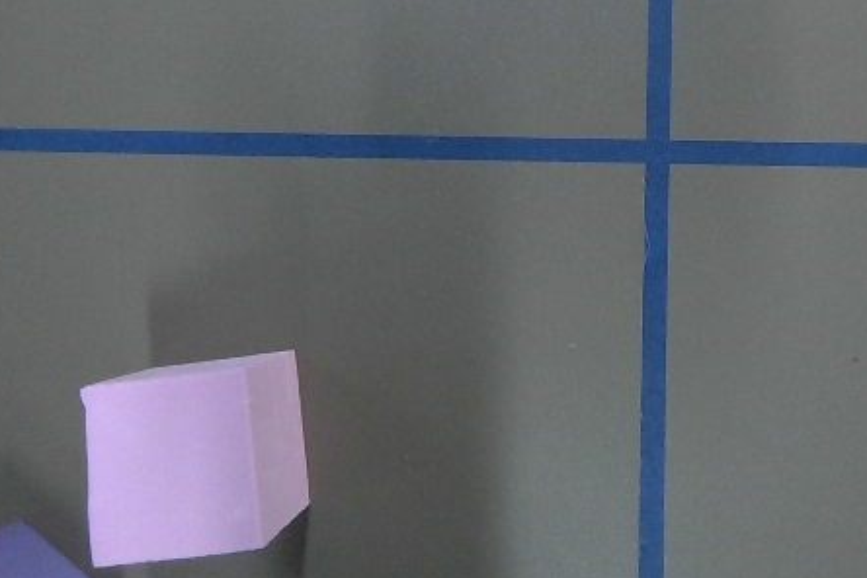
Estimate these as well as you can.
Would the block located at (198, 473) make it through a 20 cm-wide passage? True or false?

true

